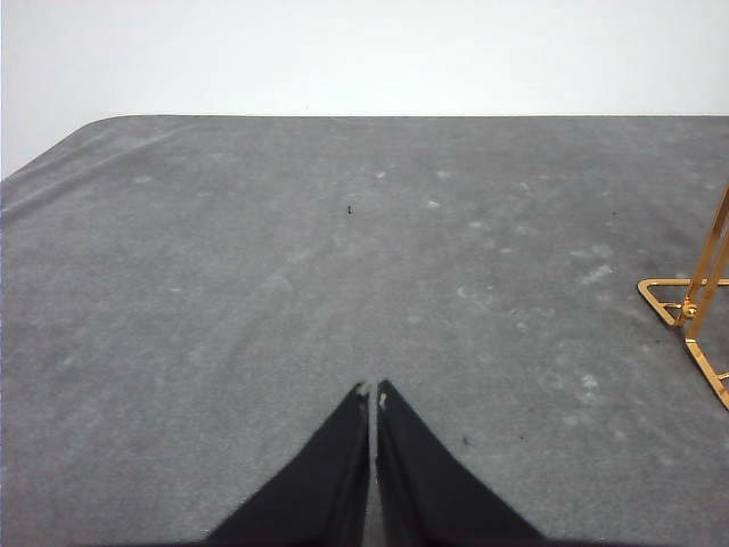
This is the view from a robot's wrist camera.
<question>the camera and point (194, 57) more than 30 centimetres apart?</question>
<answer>yep</answer>
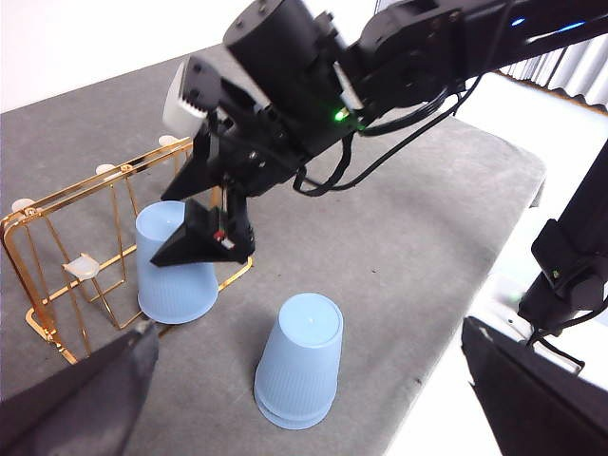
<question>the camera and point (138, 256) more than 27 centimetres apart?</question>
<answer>yep</answer>
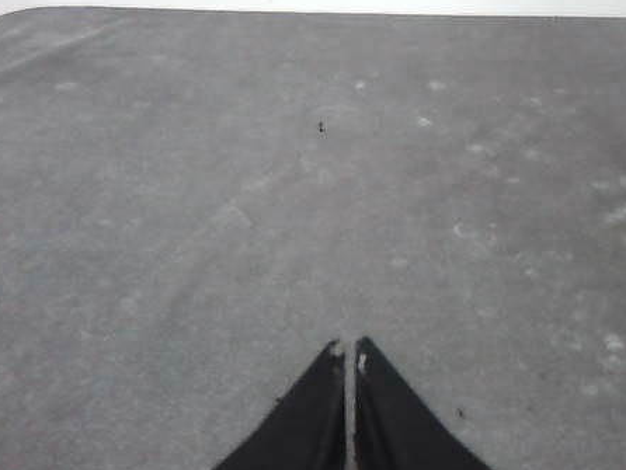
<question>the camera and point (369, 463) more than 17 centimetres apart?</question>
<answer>nope</answer>
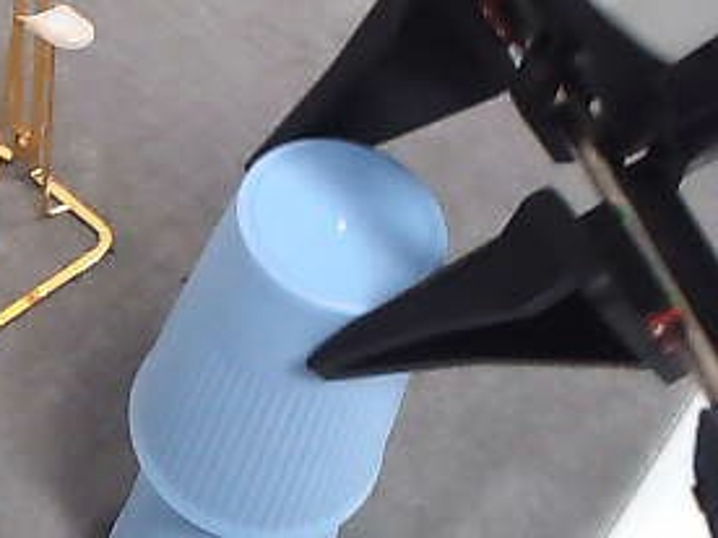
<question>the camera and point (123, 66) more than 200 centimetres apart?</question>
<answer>nope</answer>
